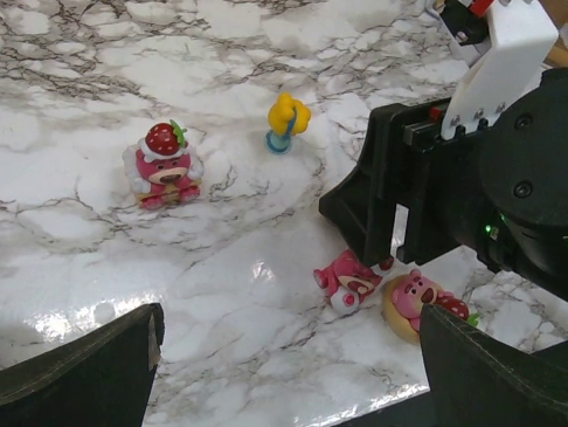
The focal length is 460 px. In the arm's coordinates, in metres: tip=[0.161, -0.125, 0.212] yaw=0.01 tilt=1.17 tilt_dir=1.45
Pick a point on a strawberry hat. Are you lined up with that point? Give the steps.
Strawberry hat: at (164, 142)
Spot straight below the gripper: (220, 355)
Error right in the picture ≈ -0.050 m
Error up in the picture ≈ 0.128 m
Picture right, in the arm's axes = (cos(yaw), sin(yaw)) = (cos(0.01), sin(0.01)) = (1.000, 0.010)
Picture up, in the arm's axes = (-sin(yaw), cos(yaw)) = (-0.010, 1.000)
Move = error right × picture right + error up × picture up = -0.050 × (1.000, 0.010) + 0.128 × (-0.010, 1.000) = (-0.051, 0.128) m
Goal = tip + move = (0.161, -0.125) + (-0.051, 0.128) = (0.110, 0.003) m
Length of the move = √((-0.051)² + 0.128²) = 0.138 m
Lined up (within 0.02 m)? 0.138 ≥ 0.02, so no
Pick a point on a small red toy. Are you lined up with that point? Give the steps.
Small red toy: at (346, 281)
Spot straight below the gripper: (220, 355)
Error right in the picture ≈ 0.085 m
Error up in the picture ≈ 0.052 m
Picture right, in the arm's axes = (cos(yaw), sin(yaw)) = (cos(0.01), sin(0.01)) = (1.000, 0.010)
Picture up, in the arm's axes = (-sin(yaw), cos(yaw)) = (-0.010, 1.000)
Move = error right × picture right + error up × picture up = 0.085 × (1.000, 0.010) + 0.052 × (-0.010, 1.000) = (0.084, 0.053) m
Goal = tip + move = (0.161, -0.125) + (0.084, 0.053) = (0.245, -0.072) m
Length of the move = √(0.084² + 0.053²) = 0.099 m
Lined up (within 0.02 m)? 0.099 ≥ 0.02, so no
